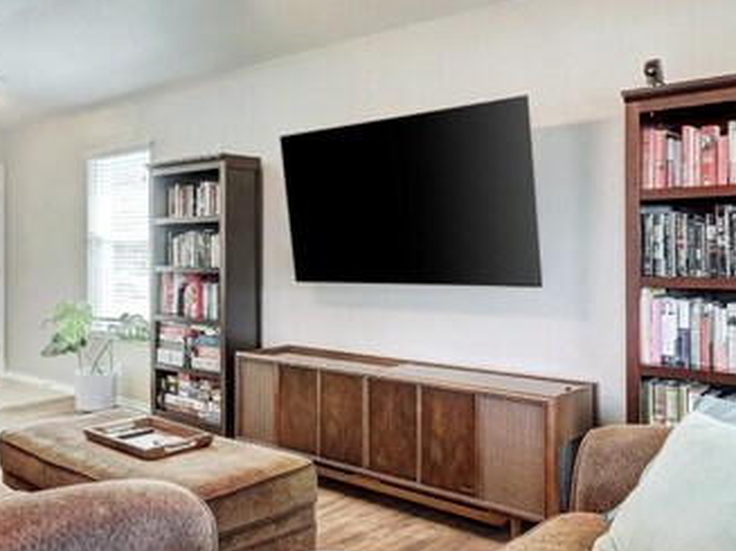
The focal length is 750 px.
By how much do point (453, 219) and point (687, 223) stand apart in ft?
3.17

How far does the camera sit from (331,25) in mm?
3930

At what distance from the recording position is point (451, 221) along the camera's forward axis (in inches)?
139

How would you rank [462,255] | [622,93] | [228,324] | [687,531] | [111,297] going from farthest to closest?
[111,297], [228,324], [462,255], [622,93], [687,531]

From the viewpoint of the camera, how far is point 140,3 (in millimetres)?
4051

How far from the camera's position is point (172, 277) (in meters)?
4.67

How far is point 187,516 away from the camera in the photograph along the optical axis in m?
1.45

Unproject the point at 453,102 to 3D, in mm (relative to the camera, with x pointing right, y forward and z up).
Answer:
(396, 3717, 839)

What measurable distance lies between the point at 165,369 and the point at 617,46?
3.14m

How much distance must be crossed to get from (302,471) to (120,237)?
3561mm

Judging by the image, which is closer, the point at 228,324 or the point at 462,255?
the point at 462,255

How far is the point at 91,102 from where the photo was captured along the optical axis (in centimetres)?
545

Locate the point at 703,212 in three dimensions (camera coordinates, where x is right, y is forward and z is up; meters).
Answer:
(1.22, 3.01, 0.24)

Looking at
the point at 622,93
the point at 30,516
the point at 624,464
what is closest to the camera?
the point at 30,516

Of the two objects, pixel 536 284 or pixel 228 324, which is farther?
pixel 228 324

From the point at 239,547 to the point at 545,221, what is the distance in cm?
199

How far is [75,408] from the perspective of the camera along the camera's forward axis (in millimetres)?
5155

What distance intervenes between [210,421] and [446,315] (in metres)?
1.59

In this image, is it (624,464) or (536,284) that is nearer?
(624,464)

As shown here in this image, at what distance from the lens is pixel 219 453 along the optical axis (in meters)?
2.53

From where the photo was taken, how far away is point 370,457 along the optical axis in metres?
3.55

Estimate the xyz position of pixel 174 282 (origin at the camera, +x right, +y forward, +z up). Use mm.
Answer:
(-1238, 4652, -43)

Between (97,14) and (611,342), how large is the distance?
3.30 metres
